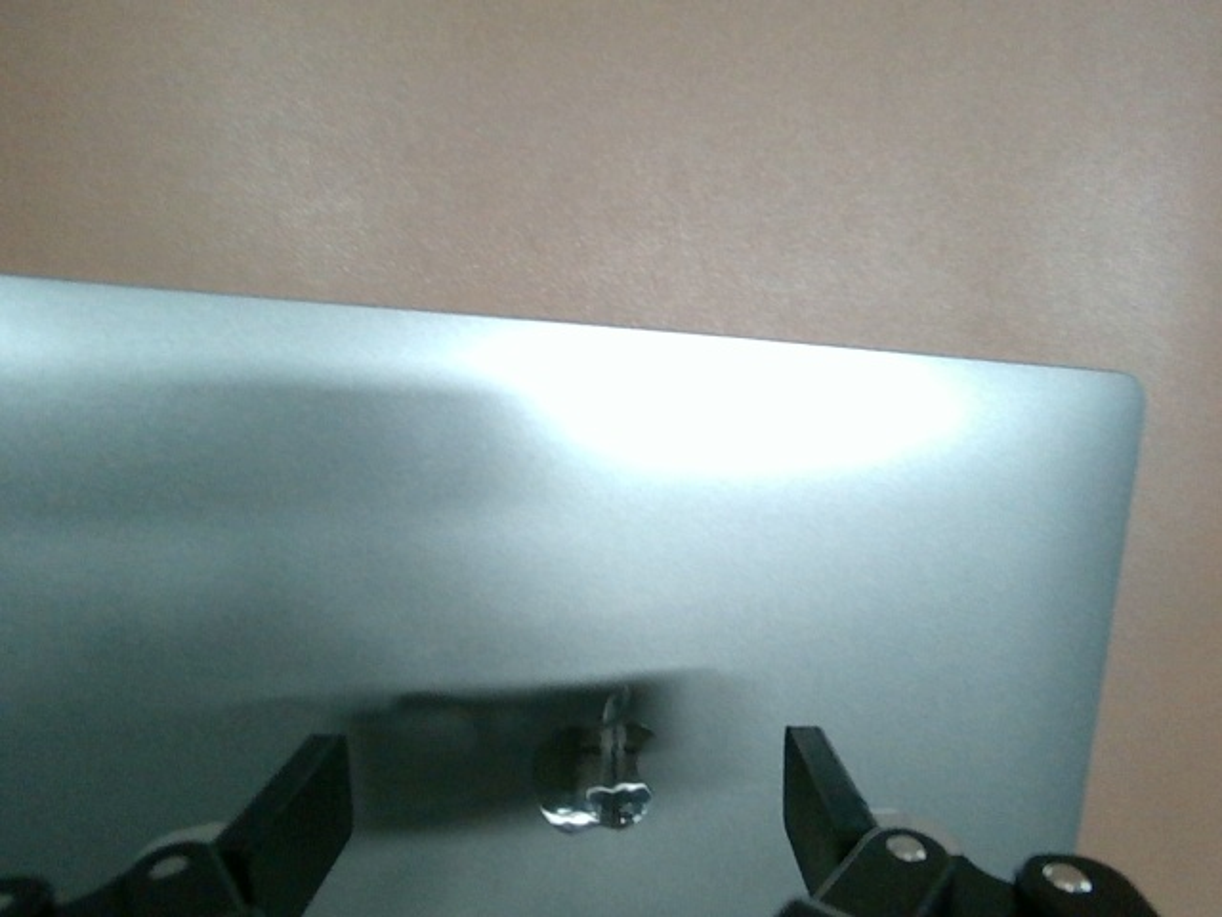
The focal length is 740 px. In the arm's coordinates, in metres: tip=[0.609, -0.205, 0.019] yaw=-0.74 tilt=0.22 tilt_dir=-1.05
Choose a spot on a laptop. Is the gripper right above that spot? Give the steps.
Laptop: pixel (461, 543)
Going straight down, the gripper lands at: (560, 711)
Gap right in the picture ≈ -0.022 m
Gap up in the picture ≈ 0.043 m
Picture right, in the arm's axes = (cos(yaw), sin(yaw)) = (cos(-0.74), sin(-0.74)) = (0.738, -0.674)
Picture up, in the arm's axes = (-sin(yaw), cos(yaw)) = (0.674, 0.738)
Move = gap right · picture right + gap up · picture up = -0.022 · (0.738, -0.674) + 0.043 · (0.674, 0.738) = (0.013, 0.047) m
Goal = tip + move = (0.609, -0.205) + (0.013, 0.047) = (0.622, -0.158) m
Distance to move = √(0.013² + 0.047²) = 0.049 m
Lined up (within 0.02 m)? 0.049 ≥ 0.02, so no
